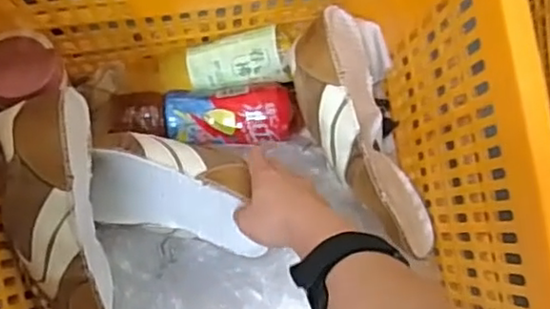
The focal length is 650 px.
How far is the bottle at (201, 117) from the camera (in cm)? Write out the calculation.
Edges: (106, 124), (297, 112)
Physical span ~ 19.8 cm
Apparent span = sqrt((297 - 106)**2 + (124 - 112)**2) = 191 px
Depth = focal length * physical span / apparent span = 650 * 19.8 / 191 = 67.4 cm
